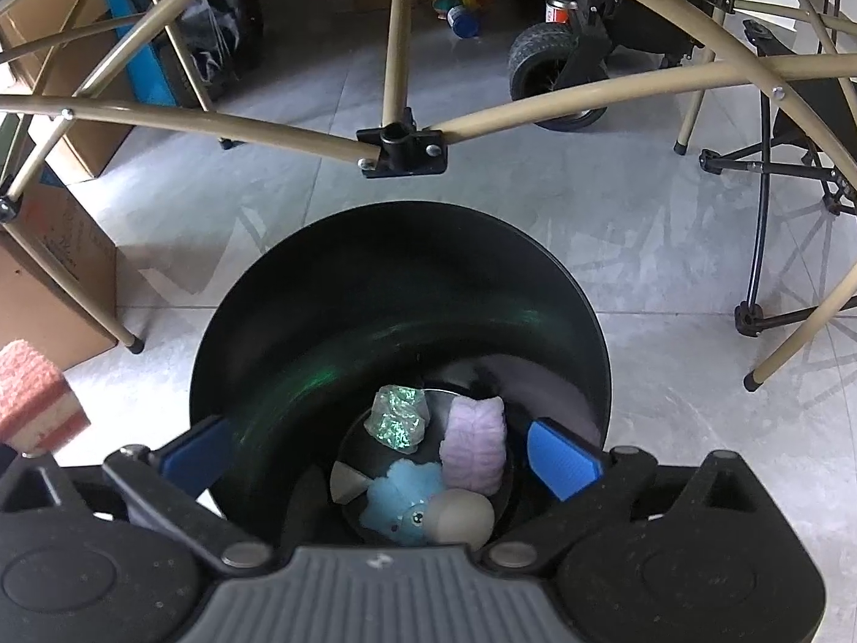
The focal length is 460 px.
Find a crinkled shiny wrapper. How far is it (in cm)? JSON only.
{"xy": [397, 417], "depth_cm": 43.2}
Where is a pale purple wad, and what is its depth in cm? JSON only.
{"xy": [475, 444], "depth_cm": 39.3}
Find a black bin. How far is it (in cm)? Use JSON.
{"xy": [399, 300], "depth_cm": 35.3}
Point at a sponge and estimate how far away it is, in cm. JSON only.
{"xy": [8, 405], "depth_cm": 14.3}
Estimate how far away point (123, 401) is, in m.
0.549
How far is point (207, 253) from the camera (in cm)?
65.8
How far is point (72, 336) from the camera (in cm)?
54.1
